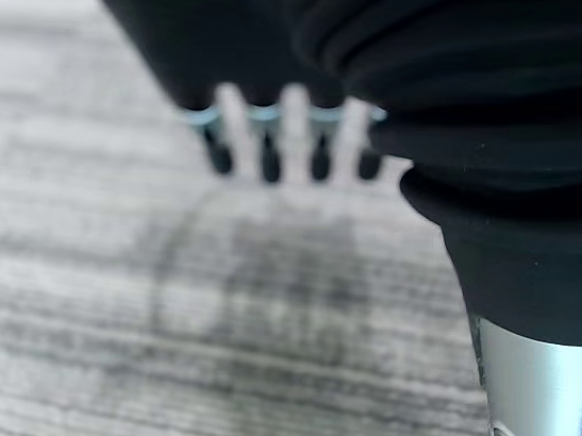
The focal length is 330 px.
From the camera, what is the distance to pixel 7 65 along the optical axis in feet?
1.13

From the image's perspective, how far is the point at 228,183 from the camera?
264 millimetres

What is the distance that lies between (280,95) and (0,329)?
24.3 cm

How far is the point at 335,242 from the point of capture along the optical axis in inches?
9.10

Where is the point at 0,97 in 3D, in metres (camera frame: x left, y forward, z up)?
(0.264, 0.326, 0.110)

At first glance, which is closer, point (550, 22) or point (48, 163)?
point (550, 22)

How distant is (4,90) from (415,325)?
409mm

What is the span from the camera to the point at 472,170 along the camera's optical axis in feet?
0.21

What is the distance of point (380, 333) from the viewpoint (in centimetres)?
20.1

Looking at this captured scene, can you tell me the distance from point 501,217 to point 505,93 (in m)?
0.02

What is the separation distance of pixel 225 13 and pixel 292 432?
0.20 metres

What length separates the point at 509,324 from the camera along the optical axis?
7.6 cm

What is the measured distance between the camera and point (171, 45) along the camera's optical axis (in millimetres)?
95

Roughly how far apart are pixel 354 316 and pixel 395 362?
35 millimetres

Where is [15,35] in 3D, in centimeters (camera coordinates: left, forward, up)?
(27.9, 36.4, 18.5)

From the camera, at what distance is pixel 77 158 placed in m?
0.29

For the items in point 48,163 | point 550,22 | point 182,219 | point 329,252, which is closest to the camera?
point 550,22

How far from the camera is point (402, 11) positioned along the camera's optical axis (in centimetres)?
5.5

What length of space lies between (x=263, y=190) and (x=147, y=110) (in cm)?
13.6

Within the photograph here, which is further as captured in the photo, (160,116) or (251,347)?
(160,116)

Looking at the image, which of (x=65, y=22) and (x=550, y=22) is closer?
(x=550, y=22)

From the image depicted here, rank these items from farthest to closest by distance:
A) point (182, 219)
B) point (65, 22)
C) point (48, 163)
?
point (65, 22) > point (48, 163) > point (182, 219)

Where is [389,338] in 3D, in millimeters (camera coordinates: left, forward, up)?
(-61, 199, -75)
